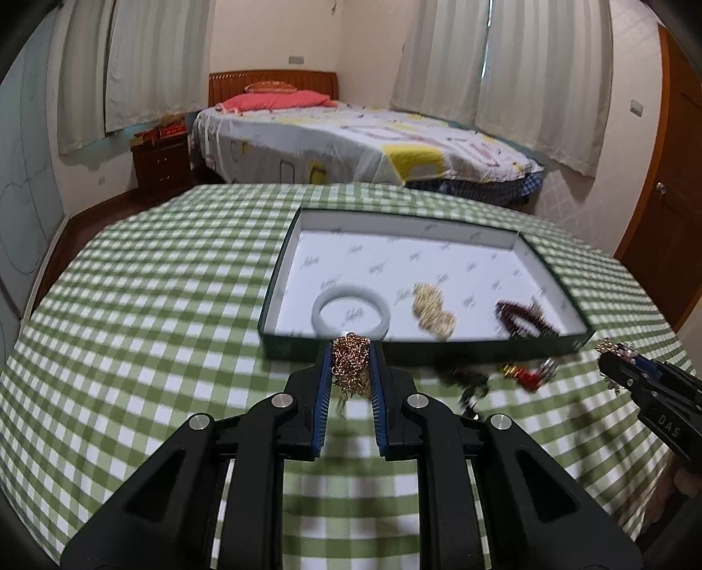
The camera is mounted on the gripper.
What's the camera's distance to the spot at (437, 416)? Reply in plain English.
Answer:
The depth is 2.6 inches.
What's the camera's distance to the checked cloth at (132, 351)? Reply in plain English.
Answer:
The depth is 7.1 inches.
What's the camera's distance to the tray at (281, 351)? Reply in plain English.
Answer:
The depth is 7.5 inches.
What's the camera's distance to the spot at (299, 92)? Reply in plain English.
Answer:
The depth is 70.9 inches.
What's the camera's distance to the spot at (275, 325)? Reply in plain English.
Answer:
The depth is 8.7 inches.
What's the camera's distance to the spot at (166, 105)? Reply in plain English.
Answer:
The depth is 55.6 inches.
Find the distance between the spot at (241, 179) and the camera. Reply in plain English.
Answer:
Looks like 46.4 inches.
For this photo, is the spot at (510, 261) or the spot at (306, 146) closer to the camera? Reply in plain English.
Answer:
the spot at (510, 261)
